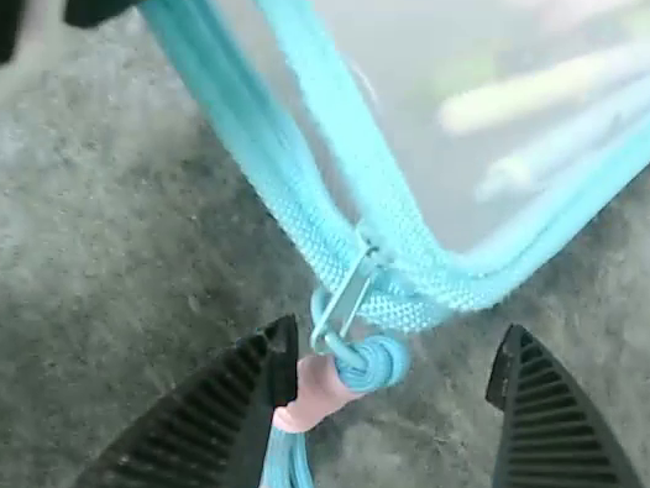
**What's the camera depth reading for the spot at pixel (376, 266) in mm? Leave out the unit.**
134

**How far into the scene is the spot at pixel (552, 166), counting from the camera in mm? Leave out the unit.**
209

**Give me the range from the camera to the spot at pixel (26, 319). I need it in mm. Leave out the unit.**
193

